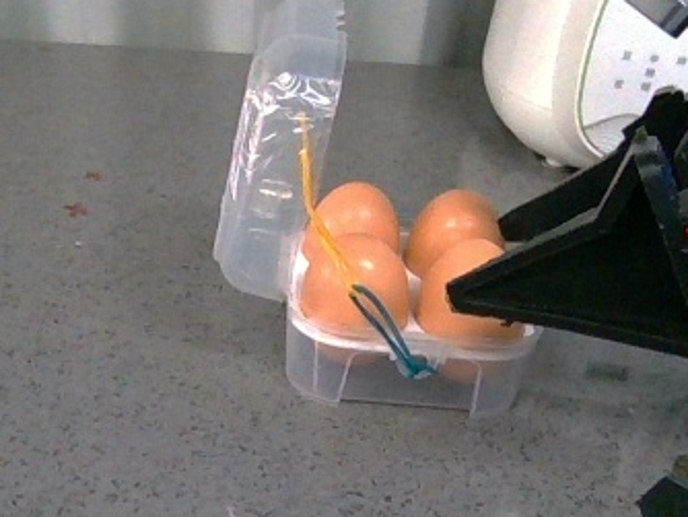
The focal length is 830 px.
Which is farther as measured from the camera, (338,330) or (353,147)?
(353,147)

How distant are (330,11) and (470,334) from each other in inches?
5.02

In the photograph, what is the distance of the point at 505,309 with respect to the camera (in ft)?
0.943

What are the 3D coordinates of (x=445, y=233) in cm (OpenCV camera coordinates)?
(4.2, -1.0, 35.4)

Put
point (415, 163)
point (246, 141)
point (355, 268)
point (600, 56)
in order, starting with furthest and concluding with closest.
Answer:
1. point (415, 163)
2. point (600, 56)
3. point (355, 268)
4. point (246, 141)

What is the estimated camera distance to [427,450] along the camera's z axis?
310mm

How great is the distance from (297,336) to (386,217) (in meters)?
0.069

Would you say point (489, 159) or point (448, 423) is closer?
point (448, 423)

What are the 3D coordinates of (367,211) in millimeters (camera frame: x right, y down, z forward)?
(9, -19, 351)

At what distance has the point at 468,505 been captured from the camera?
286mm

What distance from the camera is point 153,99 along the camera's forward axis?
2.083ft

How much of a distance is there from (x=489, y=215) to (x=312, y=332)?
9.8 cm

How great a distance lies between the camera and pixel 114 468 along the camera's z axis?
0.279 m

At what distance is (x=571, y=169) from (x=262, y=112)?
347mm

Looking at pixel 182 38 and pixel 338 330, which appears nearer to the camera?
pixel 338 330

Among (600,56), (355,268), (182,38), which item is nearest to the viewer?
(355,268)

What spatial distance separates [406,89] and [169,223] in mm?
333

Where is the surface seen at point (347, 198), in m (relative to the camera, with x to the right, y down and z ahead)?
(0.001, -0.025, 0.355)

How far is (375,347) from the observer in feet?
1.011

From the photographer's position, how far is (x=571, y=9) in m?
0.506

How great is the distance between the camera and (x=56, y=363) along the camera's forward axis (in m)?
0.327

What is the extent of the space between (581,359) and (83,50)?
54.8 cm

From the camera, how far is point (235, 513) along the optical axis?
0.268 m
